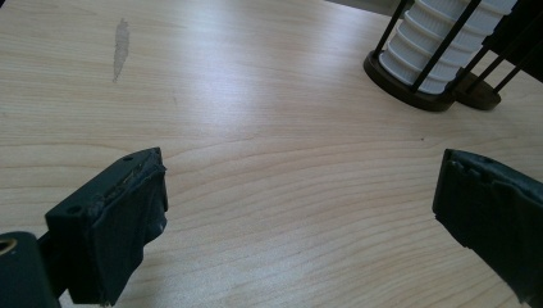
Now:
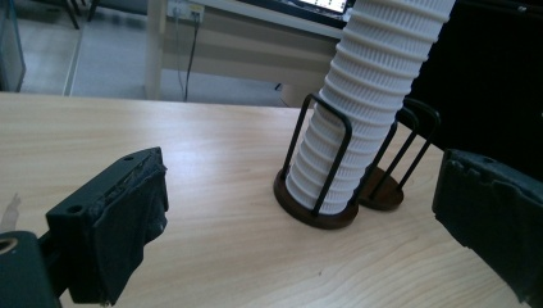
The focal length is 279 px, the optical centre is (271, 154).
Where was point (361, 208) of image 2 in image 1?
[456, 102]
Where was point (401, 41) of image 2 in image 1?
out of view
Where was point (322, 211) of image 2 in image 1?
[422, 87]
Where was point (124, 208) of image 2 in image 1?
on the gripper
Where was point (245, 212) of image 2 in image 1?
[339, 78]
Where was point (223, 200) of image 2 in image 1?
[316, 65]
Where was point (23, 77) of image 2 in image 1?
out of view
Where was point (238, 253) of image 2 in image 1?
[339, 106]
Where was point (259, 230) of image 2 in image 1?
[355, 94]
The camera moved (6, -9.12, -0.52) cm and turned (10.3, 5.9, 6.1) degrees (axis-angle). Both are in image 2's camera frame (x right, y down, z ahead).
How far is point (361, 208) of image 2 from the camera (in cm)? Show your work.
Match in image 1: (456, 102)
Lens distortion: small
Without the rotation = (456, 102) rotated by (-10.3, -5.9, -6.1) degrees = (410, 138)
Shift in y = 138 - 208 = -70 px
Pixels from centre = 138 - 154 = -16 px
Depth = (focal length * move down - pixels from centre * move ahead) / shift = (279 * (-9.12) - (-16) * (-0.52)) / (-70) = (-2544.48 - 8.32) / (-70) = -2552.8 / (-70) = 36.5 cm
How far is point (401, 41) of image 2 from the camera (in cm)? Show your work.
Match in image 1: out of view, so can't triangulate
Estimated depth: about 21.7 cm
